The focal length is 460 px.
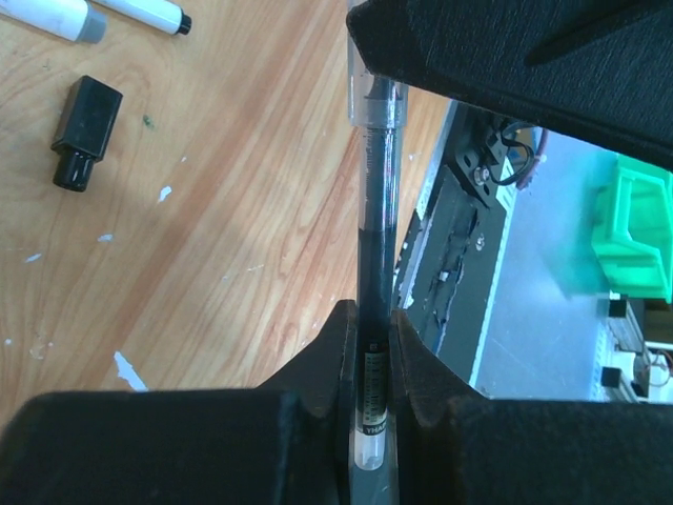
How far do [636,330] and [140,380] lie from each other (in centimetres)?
75.1

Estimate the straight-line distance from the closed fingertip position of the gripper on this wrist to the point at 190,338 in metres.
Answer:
0.074

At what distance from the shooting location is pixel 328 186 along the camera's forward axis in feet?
0.766

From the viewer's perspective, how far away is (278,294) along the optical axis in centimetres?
20.9

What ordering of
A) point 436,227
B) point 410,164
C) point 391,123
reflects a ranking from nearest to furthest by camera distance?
1. point 391,123
2. point 410,164
3. point 436,227

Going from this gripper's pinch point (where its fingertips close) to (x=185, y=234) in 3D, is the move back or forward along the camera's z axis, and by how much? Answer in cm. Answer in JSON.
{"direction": "forward", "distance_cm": 2.9}

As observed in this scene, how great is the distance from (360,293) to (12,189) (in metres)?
0.107

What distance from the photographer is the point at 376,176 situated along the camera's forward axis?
0.106 m

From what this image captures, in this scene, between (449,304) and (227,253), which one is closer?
(227,253)

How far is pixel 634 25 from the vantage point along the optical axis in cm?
7.4

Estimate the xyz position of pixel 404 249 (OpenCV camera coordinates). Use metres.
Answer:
(0.043, -0.002, 0.281)

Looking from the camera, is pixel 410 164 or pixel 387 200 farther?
pixel 410 164

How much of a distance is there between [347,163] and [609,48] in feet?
0.567

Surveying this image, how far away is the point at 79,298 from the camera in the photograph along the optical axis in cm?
15.1

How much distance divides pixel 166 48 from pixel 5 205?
7.8 cm

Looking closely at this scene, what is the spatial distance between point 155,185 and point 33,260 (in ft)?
0.149

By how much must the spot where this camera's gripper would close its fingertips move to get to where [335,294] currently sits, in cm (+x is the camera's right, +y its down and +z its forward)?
(-1.2, 0.1, 8.7)

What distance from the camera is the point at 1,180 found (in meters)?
0.138

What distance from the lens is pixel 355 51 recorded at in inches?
3.80

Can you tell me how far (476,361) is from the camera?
34.1cm

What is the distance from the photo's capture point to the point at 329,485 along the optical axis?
5.9 centimetres

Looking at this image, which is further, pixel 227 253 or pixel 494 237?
pixel 494 237

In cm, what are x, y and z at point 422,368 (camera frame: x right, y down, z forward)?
(1.7, 2.3, 8.8)

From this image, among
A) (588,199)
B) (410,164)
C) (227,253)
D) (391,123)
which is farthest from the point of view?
(588,199)

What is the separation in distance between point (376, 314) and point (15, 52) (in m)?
0.131

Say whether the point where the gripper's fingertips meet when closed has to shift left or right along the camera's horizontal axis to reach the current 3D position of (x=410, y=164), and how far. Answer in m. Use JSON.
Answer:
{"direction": "right", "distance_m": 0.036}

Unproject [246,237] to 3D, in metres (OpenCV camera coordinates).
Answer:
(-0.038, -0.006, 0.197)
